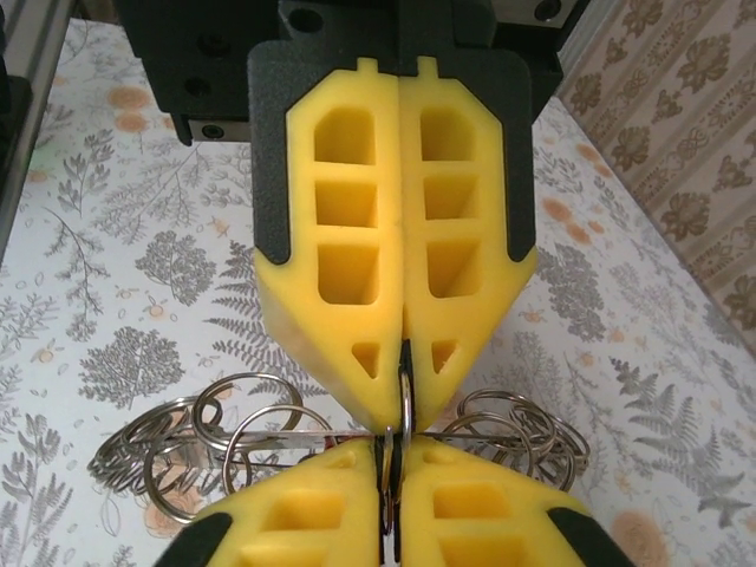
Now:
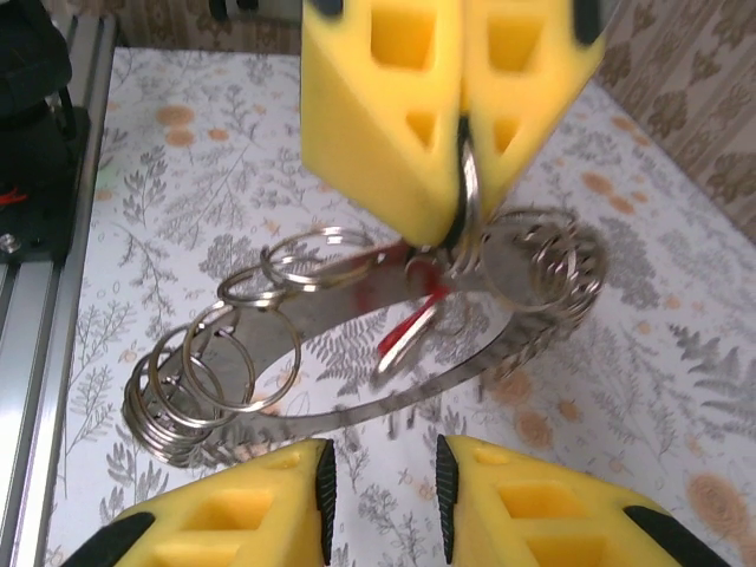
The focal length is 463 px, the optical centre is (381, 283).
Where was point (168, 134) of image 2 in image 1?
[118, 117]
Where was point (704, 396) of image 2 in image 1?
[637, 432]
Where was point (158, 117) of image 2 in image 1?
[110, 98]
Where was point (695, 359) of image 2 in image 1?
[632, 395]
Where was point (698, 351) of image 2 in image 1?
[636, 386]
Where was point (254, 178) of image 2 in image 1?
[207, 174]
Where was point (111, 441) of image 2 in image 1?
[10, 449]
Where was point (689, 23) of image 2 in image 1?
[656, 62]
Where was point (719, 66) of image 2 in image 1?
[681, 107]
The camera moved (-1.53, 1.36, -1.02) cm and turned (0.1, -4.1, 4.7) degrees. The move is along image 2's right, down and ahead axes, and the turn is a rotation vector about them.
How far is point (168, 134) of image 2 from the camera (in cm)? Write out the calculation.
Same point in image 1: (118, 117)
Lens distortion: small
Corrected for the turn = (118, 117) rotated by (-0.1, 4.1, -4.7) degrees = (148, 144)
Shift in x = 148 − 168 = -20 px
Pixels from centre = 148 − 381 = -233 px
Depth = (focal length × move right − pixels from centre × move ahead) ÷ shift = (463 × (-1.53) − (-233) × (-1.02)) ÷ (-20) = (-708.39 − 237.66) ÷ (-20) = -946.05 ÷ (-20) = 47.3 cm
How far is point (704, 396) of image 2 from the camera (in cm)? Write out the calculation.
Same point in image 1: (637, 432)
Lens distortion: small
Corrected for the turn = (637, 432) rotated by (-0.1, 4.1, -4.7) degrees = (694, 416)
Shift in y = 416 − 396 = 20 px
Pixels from centre = 416 − 283 = 133 px
Depth = (focal length × move down − pixels from centre × move ahead) ÷ shift = (463 × 1.36 − 133 × (-1.02)) ÷ 20 = (629.68 − (-135.66)) ÷ 20 = 765.34 ÷ 20 = 38.3 cm
